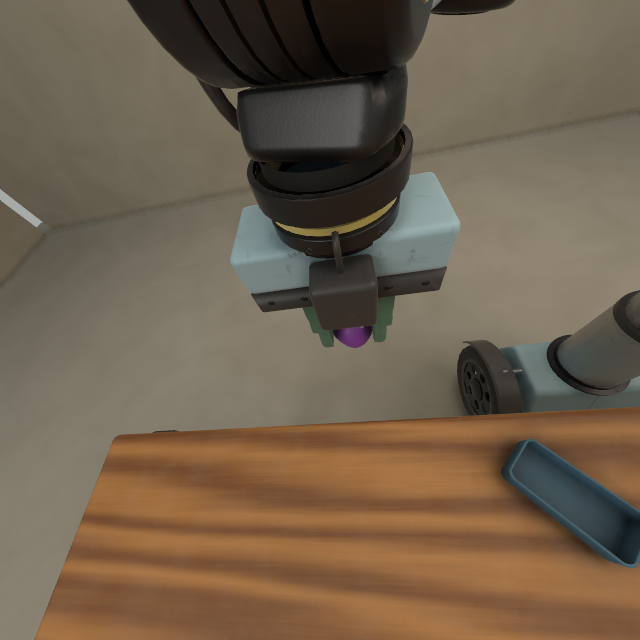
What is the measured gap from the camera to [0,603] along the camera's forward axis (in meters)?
1.023

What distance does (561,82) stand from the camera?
1837mm

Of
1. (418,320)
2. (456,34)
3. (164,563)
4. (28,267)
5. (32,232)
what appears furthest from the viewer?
(32,232)

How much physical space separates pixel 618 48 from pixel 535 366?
2577 mm

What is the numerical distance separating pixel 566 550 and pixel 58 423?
7.053 ft

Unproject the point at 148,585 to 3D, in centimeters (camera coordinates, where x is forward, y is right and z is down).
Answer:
(33.5, -23.1, 35.7)

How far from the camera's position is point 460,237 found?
162.4cm

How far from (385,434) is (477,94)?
2649 millimetres

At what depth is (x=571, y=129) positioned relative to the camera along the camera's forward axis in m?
2.024

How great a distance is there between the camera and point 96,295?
2010 millimetres

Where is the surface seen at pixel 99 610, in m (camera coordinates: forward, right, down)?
(0.330, -0.293, 0.386)

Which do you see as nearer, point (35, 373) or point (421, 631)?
point (421, 631)

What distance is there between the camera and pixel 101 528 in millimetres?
382

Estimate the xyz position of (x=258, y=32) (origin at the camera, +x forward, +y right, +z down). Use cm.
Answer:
(5.9, -1.5, -6.9)

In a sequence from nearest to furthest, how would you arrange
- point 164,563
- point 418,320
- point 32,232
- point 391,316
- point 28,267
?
1. point 391,316
2. point 164,563
3. point 418,320
4. point 28,267
5. point 32,232

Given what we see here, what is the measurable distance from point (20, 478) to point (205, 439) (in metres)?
1.734

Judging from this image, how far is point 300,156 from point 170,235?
2686 mm

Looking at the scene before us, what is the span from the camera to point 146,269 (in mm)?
2073

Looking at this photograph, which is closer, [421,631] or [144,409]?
[421,631]

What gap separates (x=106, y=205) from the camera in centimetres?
258.5

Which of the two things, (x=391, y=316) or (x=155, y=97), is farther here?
(x=155, y=97)

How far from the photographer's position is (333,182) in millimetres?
88

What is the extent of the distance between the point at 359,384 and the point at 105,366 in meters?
1.612
